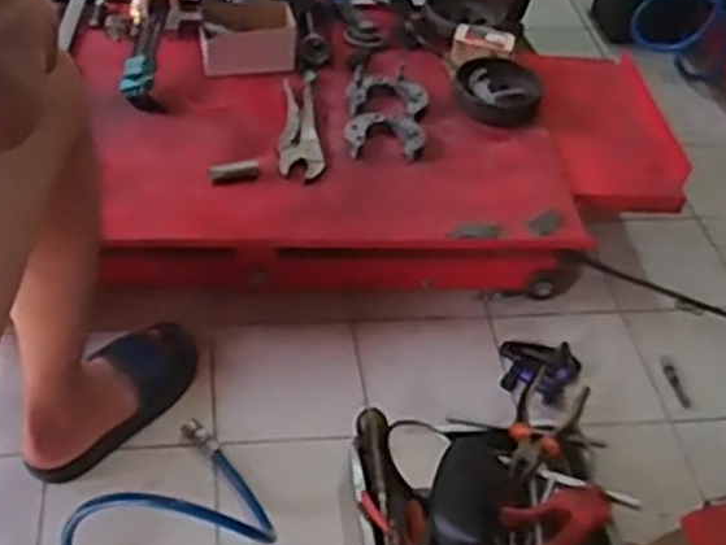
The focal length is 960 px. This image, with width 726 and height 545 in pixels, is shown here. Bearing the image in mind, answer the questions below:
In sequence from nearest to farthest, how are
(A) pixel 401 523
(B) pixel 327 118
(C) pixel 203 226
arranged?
(A) pixel 401 523 < (C) pixel 203 226 < (B) pixel 327 118

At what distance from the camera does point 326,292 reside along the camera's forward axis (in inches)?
55.16

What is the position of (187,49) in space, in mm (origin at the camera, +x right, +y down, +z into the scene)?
(-284, -361, 1540)

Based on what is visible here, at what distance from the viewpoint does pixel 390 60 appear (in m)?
1.560

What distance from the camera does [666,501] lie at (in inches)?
45.89

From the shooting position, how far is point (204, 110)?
142.0 cm

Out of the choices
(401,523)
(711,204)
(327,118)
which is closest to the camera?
(401,523)

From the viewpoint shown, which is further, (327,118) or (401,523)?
(327,118)

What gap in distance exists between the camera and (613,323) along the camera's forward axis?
4.832 feet

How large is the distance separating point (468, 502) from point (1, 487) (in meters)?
0.550

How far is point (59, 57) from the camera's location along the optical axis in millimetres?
850

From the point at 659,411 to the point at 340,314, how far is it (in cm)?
46.4

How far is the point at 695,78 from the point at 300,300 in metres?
1.048

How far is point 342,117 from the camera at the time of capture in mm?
1413

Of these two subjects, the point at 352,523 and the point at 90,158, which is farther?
the point at 352,523

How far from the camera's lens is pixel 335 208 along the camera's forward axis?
129.4 centimetres

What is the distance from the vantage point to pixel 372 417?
119.1 centimetres

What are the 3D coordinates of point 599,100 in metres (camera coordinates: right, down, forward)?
(0.377, -0.275, 1.539)

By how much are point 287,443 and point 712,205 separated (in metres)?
0.922

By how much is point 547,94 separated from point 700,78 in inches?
23.08

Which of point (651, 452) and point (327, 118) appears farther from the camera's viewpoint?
point (327, 118)

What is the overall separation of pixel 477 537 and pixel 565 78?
839mm

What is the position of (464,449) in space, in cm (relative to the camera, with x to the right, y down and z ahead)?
(11.6, 20.4, 110.6)
